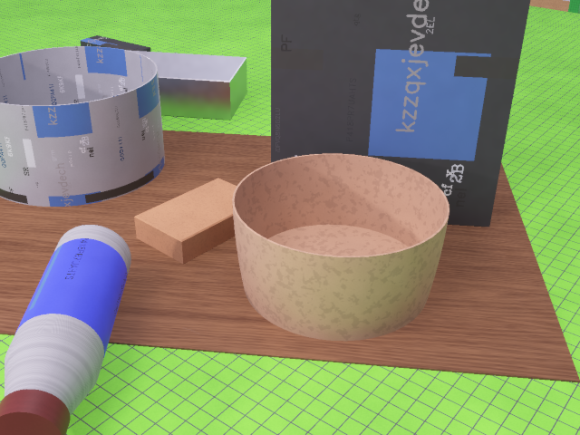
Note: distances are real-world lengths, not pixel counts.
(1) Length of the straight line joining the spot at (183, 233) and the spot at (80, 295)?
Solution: Roughly 10.6 centimeters.
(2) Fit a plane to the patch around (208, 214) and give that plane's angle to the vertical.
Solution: Roughly 90 deg.
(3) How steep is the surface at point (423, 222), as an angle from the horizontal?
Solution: Roughly 85 deg.
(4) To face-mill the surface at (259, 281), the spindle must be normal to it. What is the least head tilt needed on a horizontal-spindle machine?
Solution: Roughly 6 deg.
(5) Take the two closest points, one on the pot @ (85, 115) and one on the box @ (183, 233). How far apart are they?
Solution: Roughly 5.6 centimeters.
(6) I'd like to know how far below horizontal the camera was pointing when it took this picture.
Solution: Roughly 30 deg.
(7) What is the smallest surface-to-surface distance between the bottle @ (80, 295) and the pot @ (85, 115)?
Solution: Roughly 10.1 centimeters.
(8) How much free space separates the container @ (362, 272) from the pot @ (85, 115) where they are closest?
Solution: Roughly 12.3 centimeters.
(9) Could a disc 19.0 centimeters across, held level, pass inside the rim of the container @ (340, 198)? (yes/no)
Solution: No.
